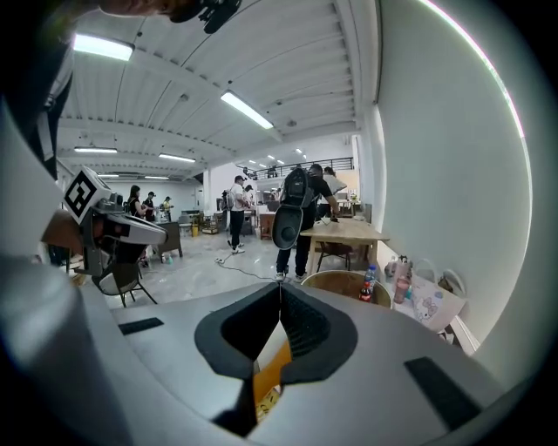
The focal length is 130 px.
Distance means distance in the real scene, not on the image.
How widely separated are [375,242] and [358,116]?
7.813 ft

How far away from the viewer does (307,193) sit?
1.282 m

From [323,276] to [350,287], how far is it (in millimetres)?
302

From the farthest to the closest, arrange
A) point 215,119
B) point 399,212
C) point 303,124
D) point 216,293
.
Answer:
point 303,124, point 215,119, point 216,293, point 399,212

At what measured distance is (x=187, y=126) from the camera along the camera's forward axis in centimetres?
227.3

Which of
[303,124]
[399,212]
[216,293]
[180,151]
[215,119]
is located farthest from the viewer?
[180,151]

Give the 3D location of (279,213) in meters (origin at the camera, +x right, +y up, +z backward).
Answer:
(0.003, 0.055, -1.388)

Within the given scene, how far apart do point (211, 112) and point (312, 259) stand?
3.044 m

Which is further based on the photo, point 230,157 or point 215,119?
point 230,157

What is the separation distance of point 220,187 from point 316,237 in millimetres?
4828

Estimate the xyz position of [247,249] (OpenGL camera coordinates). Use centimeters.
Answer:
(-72.8, -69.5, -292.6)

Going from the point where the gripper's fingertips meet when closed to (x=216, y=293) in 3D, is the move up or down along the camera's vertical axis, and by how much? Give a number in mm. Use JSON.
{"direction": "down", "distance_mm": 834}

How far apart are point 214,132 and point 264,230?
113.46 inches

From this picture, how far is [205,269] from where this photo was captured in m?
1.941

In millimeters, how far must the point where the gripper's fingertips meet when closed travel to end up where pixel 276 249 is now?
2834

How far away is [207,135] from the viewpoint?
2841 millimetres

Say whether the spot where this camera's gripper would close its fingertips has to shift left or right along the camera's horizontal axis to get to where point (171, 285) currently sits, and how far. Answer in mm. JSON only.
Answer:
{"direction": "left", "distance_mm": 1450}

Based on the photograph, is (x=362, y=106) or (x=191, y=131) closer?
(x=362, y=106)

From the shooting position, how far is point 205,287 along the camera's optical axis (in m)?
1.458

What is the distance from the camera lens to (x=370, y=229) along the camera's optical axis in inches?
50.02

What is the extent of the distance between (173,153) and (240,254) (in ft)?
13.347

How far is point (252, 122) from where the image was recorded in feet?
8.261

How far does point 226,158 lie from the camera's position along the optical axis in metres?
4.284

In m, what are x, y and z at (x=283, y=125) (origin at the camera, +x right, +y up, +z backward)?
(0.107, 2.167, -2.708)

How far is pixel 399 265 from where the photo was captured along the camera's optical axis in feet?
2.229

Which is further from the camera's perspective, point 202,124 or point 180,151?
point 180,151

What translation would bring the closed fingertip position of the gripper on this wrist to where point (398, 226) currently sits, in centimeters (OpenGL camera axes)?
(122.8, -2.8, -97.5)
